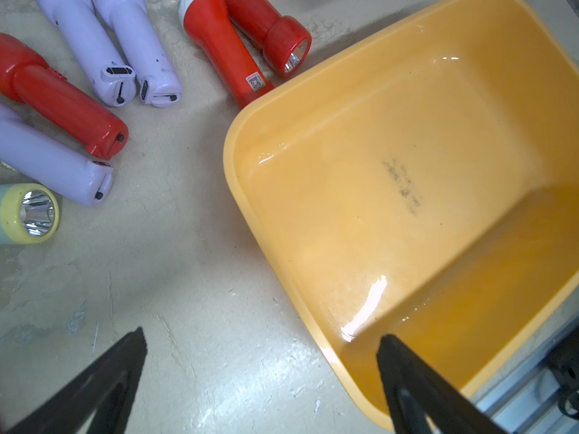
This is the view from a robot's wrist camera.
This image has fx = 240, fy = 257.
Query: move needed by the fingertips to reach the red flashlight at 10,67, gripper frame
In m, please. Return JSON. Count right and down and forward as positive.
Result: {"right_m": -0.210, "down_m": -0.097, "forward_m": 0.166}
